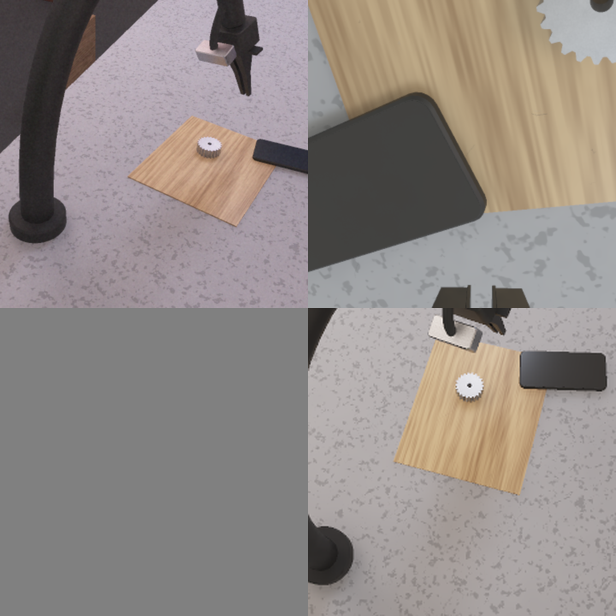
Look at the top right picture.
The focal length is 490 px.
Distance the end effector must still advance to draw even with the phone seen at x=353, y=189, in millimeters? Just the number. 139
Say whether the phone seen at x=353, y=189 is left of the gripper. yes
